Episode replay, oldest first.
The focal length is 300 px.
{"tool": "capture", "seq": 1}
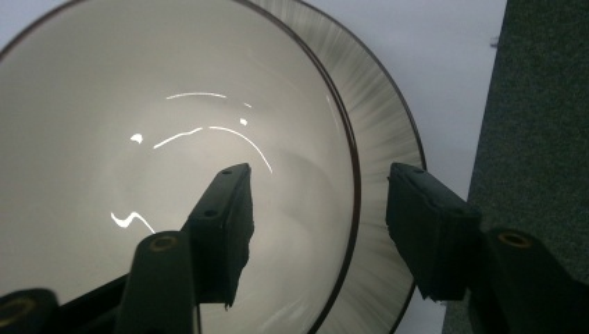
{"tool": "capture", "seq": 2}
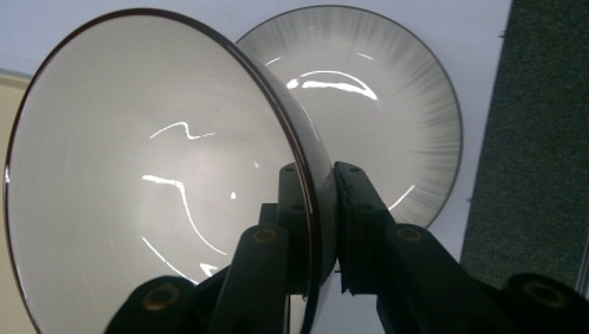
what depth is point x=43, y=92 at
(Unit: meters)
Maybe 0.128 m.
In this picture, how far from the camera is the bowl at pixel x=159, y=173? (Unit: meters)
That's 0.169 m.
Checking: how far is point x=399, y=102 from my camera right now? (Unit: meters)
It's about 0.219 m away.
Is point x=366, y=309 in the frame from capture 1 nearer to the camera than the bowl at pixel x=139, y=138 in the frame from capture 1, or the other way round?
Point x=366, y=309 in the frame from capture 1, it seems.
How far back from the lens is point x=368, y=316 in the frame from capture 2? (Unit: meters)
Looks like 0.230 m.
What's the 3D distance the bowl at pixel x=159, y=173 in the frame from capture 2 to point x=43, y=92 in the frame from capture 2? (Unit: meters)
About 0.062 m apart.
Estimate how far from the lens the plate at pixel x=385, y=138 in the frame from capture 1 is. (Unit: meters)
It's roughly 0.126 m from the lens.
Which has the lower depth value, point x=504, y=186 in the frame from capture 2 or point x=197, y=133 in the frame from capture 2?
That's point x=197, y=133 in the frame from capture 2.
